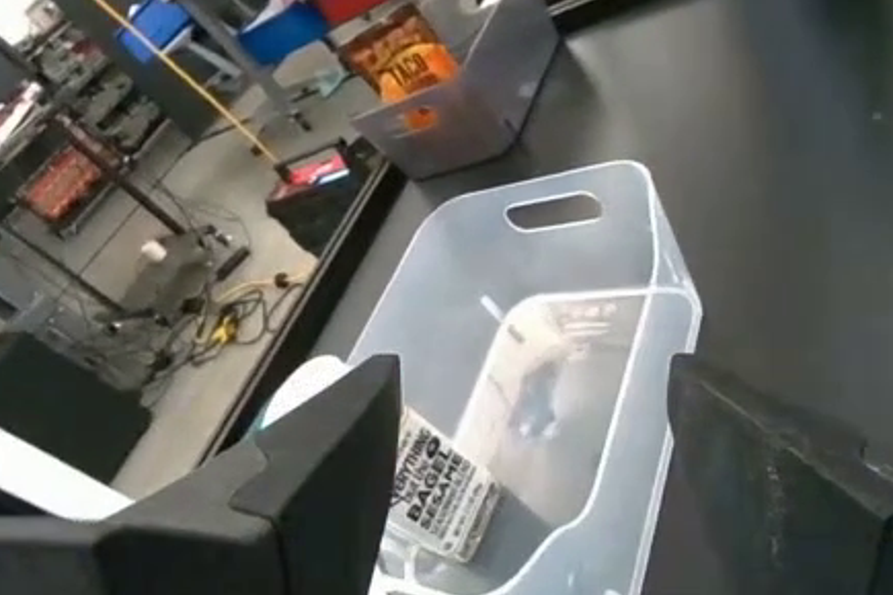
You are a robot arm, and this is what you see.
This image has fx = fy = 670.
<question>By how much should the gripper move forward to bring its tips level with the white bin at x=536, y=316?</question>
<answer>0.260 meters</answer>
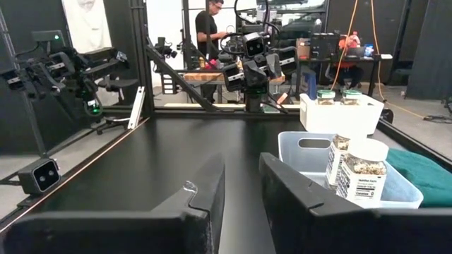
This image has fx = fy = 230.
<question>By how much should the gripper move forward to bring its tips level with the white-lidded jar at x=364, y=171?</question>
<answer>0.151 meters</answer>
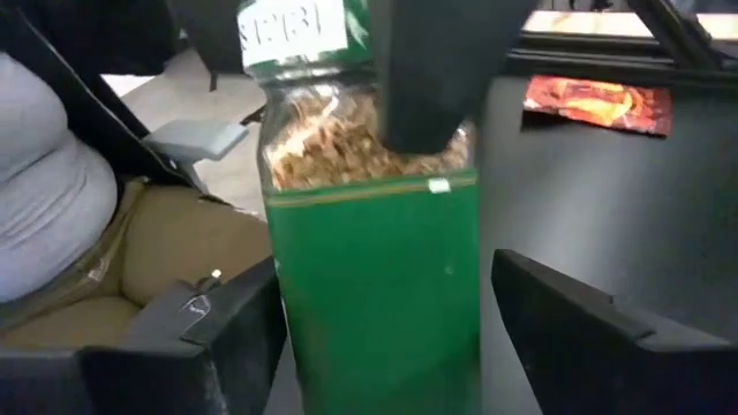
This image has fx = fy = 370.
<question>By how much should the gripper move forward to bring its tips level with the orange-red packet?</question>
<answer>0.261 meters</answer>
